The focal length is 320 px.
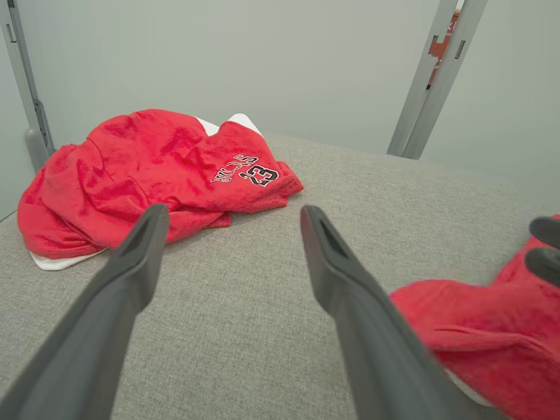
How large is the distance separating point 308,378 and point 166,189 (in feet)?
0.607

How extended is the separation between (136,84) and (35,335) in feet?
2.340

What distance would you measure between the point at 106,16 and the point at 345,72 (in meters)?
0.555

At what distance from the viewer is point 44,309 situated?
195 mm

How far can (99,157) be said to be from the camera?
10.73 inches

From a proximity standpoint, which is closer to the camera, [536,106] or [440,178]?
[440,178]

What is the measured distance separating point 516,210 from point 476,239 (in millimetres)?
98

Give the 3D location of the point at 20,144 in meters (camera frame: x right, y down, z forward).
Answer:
(-0.555, -0.142, 0.595)

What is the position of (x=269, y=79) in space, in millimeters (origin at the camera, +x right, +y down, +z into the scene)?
(-24, -294, 713)

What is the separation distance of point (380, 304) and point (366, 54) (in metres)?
0.706

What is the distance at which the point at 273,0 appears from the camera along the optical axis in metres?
0.630

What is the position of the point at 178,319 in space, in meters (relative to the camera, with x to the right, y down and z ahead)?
(-0.067, 0.073, 0.208)

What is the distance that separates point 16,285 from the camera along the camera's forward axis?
0.204 meters

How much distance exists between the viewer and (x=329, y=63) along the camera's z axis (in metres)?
0.688

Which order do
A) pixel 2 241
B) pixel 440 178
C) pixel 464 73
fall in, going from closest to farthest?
pixel 2 241 → pixel 440 178 → pixel 464 73

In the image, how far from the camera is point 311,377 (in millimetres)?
197

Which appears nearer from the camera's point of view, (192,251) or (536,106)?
(192,251)

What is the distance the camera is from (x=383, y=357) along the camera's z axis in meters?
0.064

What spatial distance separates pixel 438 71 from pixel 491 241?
19.42 inches

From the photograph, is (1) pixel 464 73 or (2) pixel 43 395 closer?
(2) pixel 43 395

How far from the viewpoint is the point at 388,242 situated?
298mm

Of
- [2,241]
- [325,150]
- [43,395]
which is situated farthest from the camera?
[325,150]

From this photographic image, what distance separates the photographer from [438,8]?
2.046 feet
